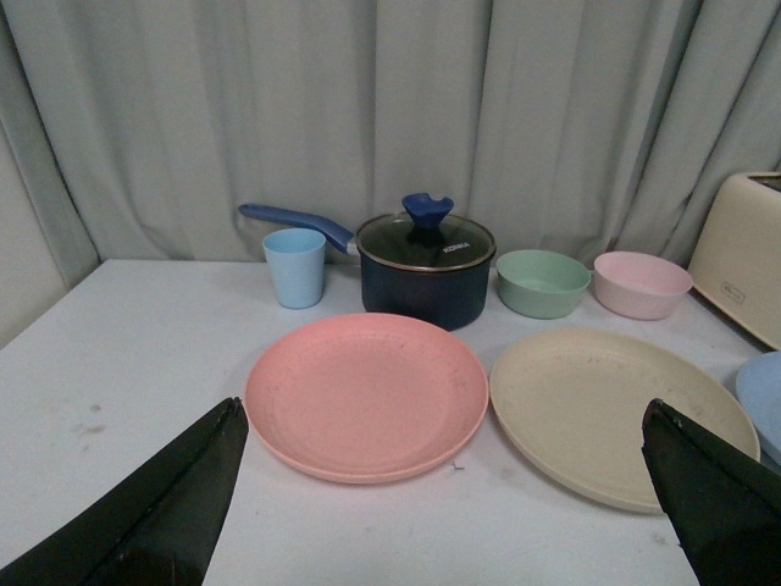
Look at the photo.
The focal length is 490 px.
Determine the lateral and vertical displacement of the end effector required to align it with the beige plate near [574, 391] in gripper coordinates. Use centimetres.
Right: 17.4 cm; down: 25.0 cm.

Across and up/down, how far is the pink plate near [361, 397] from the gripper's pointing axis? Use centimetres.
Left: 3.6 cm; down: 25.0 cm.

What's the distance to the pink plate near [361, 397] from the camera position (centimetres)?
47.5 cm.

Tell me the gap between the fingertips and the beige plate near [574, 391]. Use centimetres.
42.5 cm.

